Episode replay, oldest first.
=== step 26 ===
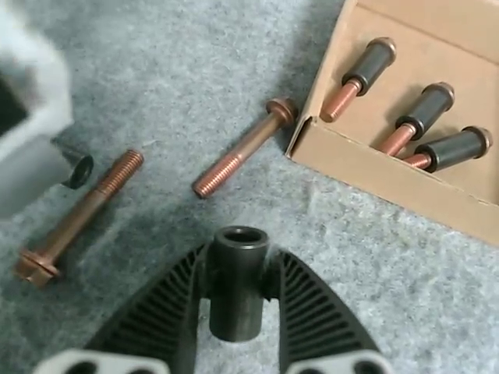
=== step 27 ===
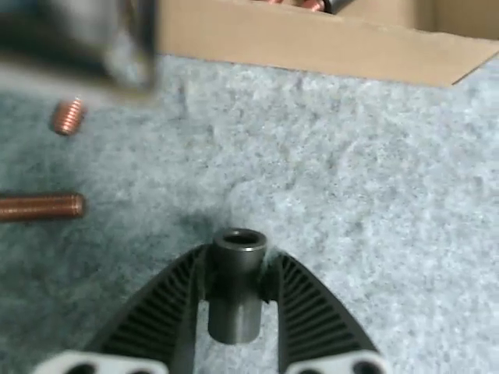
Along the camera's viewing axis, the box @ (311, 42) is 15 cm out.
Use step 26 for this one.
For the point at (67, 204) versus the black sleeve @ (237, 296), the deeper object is the point at (67, 204).
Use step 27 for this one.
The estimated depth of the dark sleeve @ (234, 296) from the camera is 11 cm.
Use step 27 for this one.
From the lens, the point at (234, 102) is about 16 cm away.
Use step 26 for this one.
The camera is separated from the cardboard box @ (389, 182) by 18 cm.
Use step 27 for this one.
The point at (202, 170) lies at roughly 15 cm from the camera.
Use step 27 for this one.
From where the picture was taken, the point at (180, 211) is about 14 cm away.
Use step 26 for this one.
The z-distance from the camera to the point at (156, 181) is 18 cm.
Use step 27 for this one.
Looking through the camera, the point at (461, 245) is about 16 cm away.
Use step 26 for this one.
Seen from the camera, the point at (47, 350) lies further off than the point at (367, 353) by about 6 cm.
